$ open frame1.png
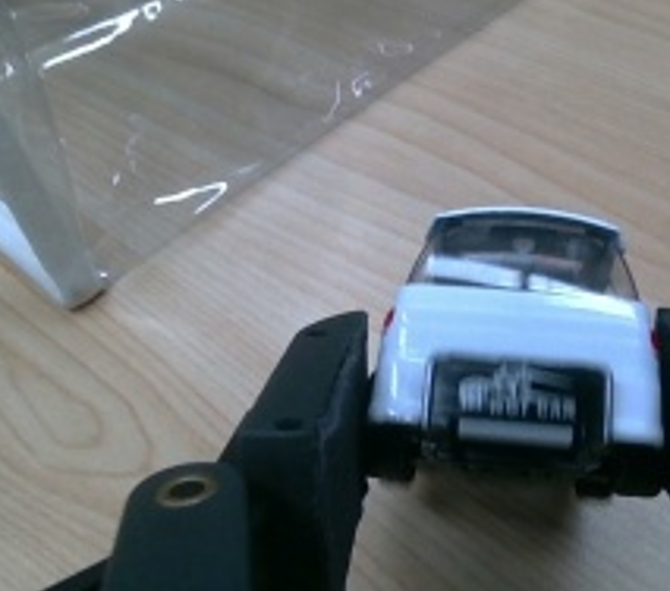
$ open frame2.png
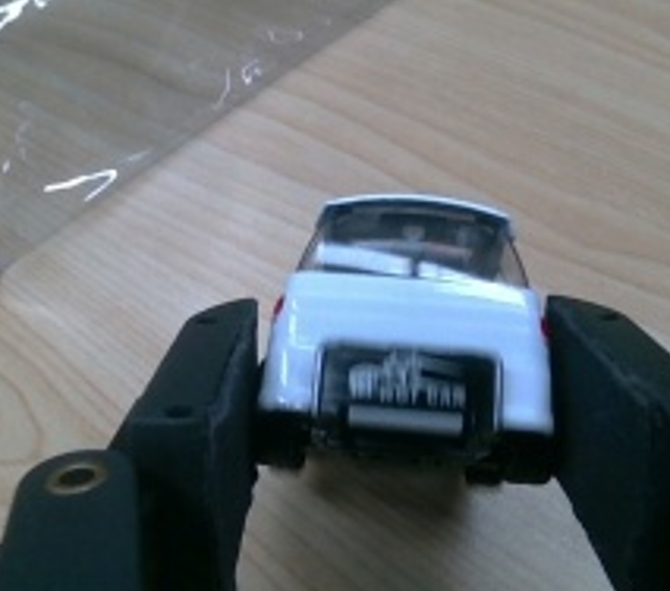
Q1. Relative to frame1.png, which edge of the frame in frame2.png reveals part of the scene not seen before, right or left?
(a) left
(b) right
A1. b

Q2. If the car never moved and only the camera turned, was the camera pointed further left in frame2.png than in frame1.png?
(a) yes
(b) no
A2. b

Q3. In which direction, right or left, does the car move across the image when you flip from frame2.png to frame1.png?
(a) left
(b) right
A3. b

